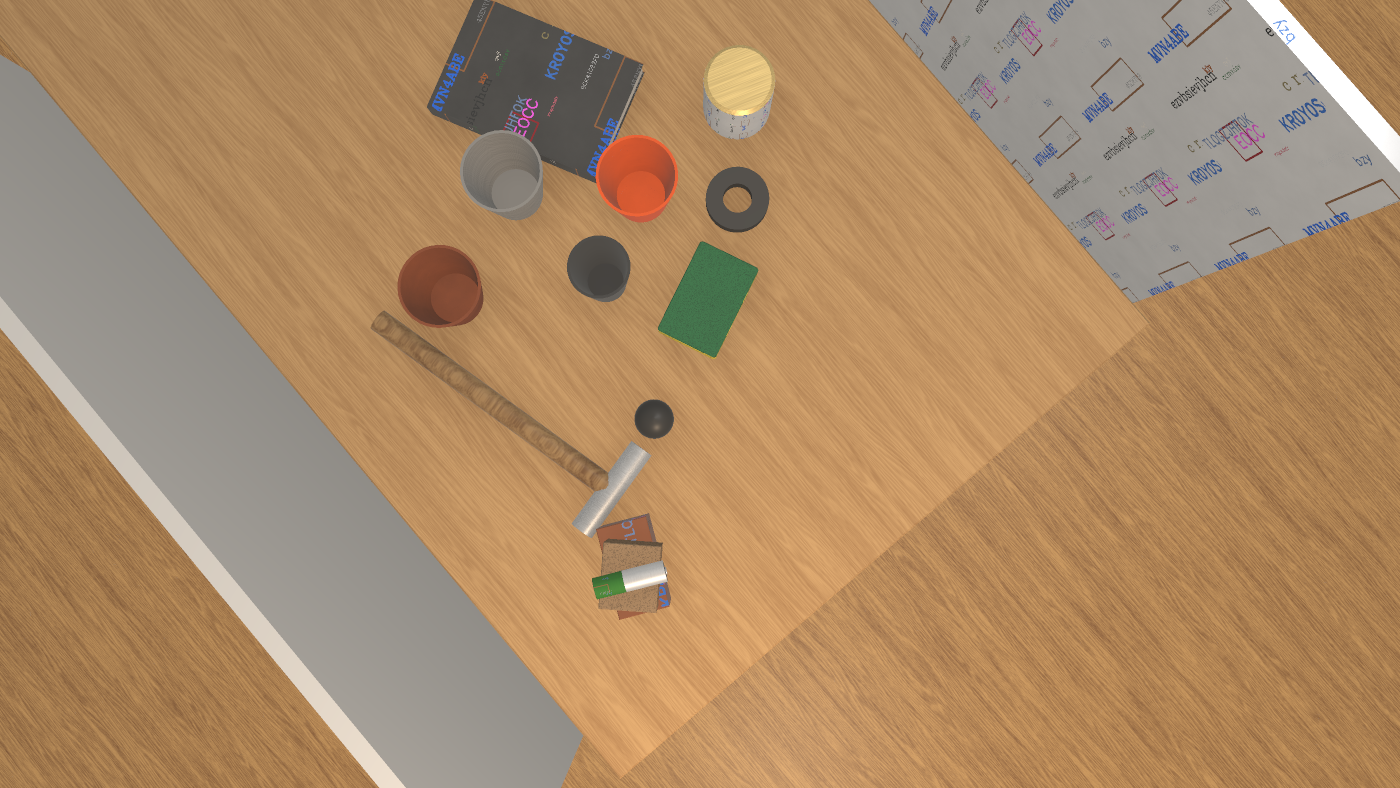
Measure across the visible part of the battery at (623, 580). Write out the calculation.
True span ≈ 7.1 cm
Endpoints: (593, 588), (666, 570)
Span in pixels = √((666 - 593)² + (588 - 570)²) = 75 px
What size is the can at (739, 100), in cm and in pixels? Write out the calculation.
True span ≈ 10.3 cm
Endpoints: (739, 45), (739, 138)
Span in pixels = 138 - 45 = 93 px
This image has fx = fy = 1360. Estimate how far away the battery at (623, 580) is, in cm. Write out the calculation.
Distance from the camera = focal length · true span / span in pixels = 1360 · 7.1 / 75 = 128.7 cm
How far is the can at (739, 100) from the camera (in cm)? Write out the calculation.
Distance from the camera = focal length · true span / span in pixels = 1360 · 10.3 / 93 = 150.6 cm
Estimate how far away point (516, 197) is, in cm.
150.4
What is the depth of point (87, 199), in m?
1.991
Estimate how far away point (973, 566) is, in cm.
227.8
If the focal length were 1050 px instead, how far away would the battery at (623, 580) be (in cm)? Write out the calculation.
Distance from the camera = focal length · true span / span in pixels = 1050 · 7.1 / 75 = 99.4 cm
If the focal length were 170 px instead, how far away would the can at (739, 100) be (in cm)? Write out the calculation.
Distance from the camera = focal length · true span / span in pixels = 170 · 10.3 / 93 = 18.8 cm
